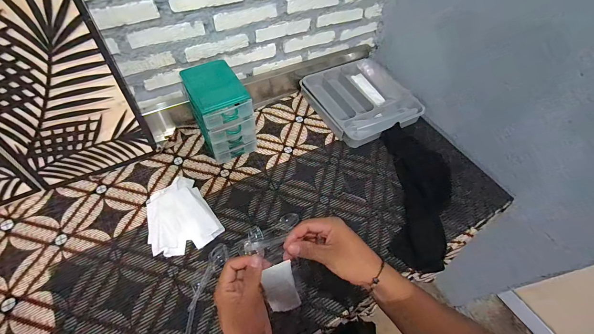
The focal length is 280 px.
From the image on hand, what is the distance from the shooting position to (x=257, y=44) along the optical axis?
0.863 metres

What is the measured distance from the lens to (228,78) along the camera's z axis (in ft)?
2.451

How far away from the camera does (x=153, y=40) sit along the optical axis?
2.316 ft

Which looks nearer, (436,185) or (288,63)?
(436,185)

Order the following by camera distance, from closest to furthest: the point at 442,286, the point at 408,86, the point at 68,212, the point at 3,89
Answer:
the point at 3,89 < the point at 68,212 < the point at 408,86 < the point at 442,286

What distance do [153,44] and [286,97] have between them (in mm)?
454

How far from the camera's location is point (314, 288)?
2.072 ft

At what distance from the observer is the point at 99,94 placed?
0.667 metres

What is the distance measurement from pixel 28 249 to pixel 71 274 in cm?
13.1

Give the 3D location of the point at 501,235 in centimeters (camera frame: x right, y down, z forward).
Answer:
(78.9, 26.6, 106.7)

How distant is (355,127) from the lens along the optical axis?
89.3cm

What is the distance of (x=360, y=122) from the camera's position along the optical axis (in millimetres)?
910

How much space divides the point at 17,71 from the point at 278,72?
657 millimetres

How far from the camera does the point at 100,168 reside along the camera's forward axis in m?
0.779

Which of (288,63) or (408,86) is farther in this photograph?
(408,86)

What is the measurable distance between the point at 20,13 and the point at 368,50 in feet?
3.351

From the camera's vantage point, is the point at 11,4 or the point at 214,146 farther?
the point at 214,146

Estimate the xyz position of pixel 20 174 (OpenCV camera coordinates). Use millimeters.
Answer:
(-684, 20, 685)

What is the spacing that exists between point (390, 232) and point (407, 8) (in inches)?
31.51

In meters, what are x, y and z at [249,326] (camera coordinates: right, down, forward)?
(-0.060, 0.200, 0.347)

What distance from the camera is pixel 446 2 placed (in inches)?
35.58

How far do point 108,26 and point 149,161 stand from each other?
362 millimetres

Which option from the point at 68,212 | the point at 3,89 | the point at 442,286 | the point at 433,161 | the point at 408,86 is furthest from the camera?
the point at 442,286
